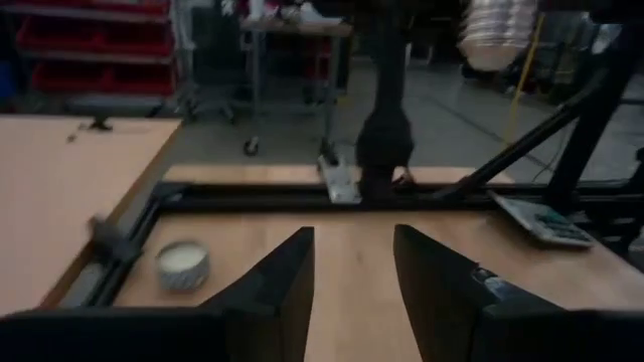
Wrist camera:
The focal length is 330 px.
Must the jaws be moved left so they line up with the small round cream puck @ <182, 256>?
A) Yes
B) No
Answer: A
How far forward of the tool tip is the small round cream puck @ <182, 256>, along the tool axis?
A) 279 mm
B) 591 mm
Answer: A
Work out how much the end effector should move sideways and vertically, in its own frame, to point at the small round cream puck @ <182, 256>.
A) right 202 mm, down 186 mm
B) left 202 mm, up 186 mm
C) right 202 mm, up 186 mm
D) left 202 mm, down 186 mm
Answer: D
